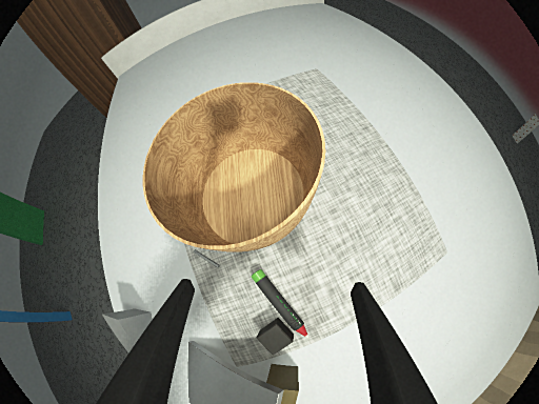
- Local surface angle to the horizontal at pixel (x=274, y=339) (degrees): 0
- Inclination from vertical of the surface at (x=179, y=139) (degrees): 2
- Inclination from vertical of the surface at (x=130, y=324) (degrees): 0
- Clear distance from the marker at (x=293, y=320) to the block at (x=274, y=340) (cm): 0.5
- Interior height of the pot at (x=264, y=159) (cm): 13.0
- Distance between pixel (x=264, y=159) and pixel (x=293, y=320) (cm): 24.3
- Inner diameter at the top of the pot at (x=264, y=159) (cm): 18.0
